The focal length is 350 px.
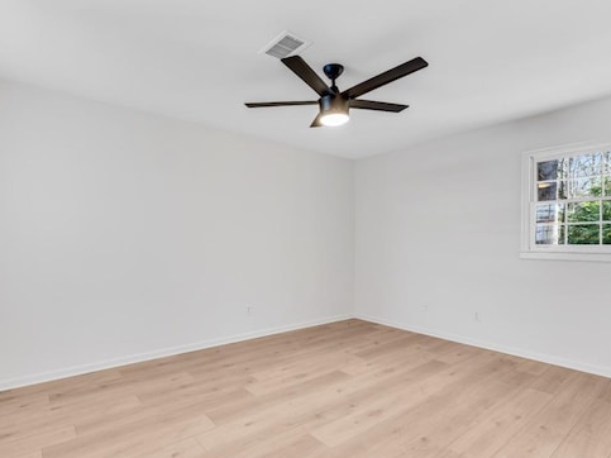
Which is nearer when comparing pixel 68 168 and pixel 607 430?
pixel 607 430

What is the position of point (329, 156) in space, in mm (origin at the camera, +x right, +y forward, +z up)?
(359, 5574, 1143)

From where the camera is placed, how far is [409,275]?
5.14 meters

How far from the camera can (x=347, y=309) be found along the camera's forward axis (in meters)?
5.77

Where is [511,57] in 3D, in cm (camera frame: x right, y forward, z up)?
(151, 271, 126)

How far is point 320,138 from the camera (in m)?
4.69

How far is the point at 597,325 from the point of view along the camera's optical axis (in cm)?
351

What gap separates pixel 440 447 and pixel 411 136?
3.60 metres

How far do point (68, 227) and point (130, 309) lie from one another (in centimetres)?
100

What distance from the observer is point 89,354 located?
3.21 metres

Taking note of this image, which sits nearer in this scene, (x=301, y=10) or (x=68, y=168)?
(x=301, y=10)

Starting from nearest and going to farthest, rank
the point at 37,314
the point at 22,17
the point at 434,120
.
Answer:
the point at 22,17
the point at 37,314
the point at 434,120

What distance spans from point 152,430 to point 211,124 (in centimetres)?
315

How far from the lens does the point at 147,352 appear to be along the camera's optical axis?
3584 mm

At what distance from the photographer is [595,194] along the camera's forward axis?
12.1 ft

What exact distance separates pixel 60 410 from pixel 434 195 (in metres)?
4.70

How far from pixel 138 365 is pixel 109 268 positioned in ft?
3.37

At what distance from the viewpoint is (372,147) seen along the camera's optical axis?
516cm

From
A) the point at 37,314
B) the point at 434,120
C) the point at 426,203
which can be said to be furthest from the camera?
the point at 426,203

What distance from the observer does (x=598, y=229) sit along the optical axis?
3.65 meters

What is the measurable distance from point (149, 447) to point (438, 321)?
384 centimetres

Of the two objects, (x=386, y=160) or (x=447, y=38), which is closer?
(x=447, y=38)

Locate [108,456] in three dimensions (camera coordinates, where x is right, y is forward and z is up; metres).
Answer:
(-1.18, 1.97, -1.36)
